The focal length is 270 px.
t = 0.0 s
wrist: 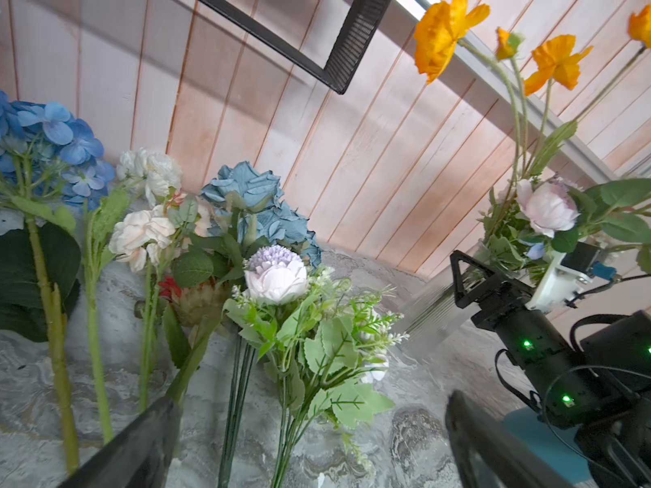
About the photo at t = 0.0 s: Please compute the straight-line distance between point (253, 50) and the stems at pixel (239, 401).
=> 42.3 cm.
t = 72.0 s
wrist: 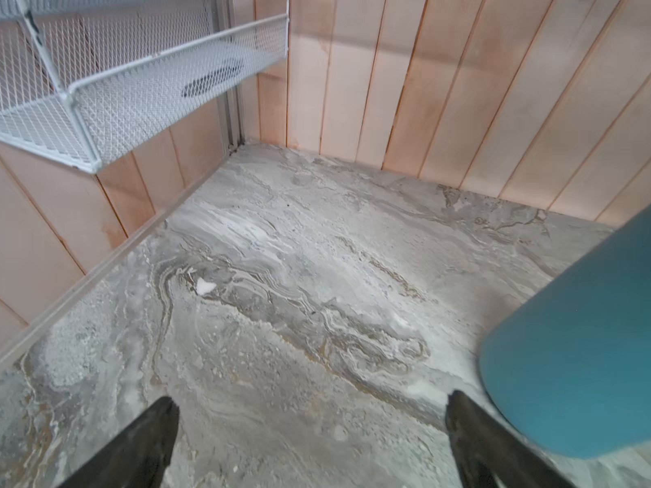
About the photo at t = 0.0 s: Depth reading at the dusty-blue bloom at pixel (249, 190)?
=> 30.1 cm.
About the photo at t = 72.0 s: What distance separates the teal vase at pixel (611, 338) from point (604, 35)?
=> 37.7 cm.
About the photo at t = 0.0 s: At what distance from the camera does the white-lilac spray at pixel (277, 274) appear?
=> 22.8 cm.
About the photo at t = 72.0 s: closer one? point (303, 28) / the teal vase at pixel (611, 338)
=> The teal vase at pixel (611, 338).
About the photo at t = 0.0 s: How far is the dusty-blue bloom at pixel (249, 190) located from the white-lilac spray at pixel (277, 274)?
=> 11.7 cm.
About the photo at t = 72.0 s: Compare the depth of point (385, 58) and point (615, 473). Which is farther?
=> Point (385, 58).
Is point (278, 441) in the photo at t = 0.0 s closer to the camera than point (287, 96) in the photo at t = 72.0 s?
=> Yes.
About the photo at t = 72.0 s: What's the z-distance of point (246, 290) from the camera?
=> 28.0 cm.
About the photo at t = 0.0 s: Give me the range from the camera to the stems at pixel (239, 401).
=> 24.5 cm.
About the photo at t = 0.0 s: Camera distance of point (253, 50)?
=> 39.3 cm.
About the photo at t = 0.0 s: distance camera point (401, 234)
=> 66.3 cm.
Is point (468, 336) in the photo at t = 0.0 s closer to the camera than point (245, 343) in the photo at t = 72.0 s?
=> No.
